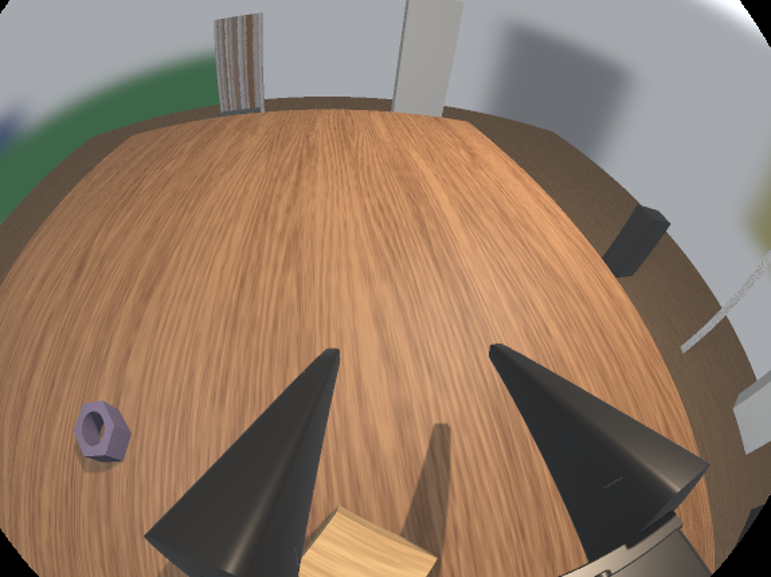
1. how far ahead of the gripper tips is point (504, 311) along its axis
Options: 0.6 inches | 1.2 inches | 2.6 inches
2.6 inches
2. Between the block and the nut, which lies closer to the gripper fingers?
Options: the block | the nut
the block
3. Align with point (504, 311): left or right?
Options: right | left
right
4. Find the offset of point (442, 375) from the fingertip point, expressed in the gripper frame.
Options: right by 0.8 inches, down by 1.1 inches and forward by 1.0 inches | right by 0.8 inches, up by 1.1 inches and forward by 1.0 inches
right by 0.8 inches, down by 1.1 inches and forward by 1.0 inches
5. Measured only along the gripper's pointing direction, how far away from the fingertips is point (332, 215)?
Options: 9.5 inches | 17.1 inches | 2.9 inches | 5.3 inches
5.3 inches
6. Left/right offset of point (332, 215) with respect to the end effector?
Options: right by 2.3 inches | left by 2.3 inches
left by 2.3 inches
